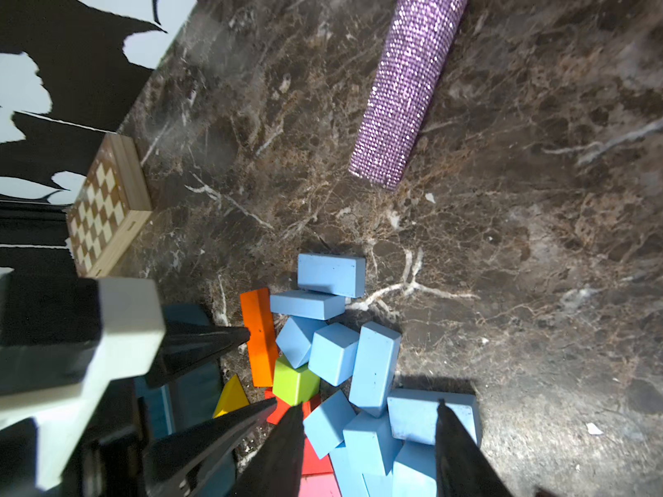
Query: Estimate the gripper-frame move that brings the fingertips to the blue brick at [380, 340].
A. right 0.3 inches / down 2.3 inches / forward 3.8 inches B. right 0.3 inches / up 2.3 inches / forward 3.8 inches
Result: A. right 0.3 inches / down 2.3 inches / forward 3.8 inches
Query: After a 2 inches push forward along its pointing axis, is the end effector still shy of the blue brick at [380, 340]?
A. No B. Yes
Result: B. Yes
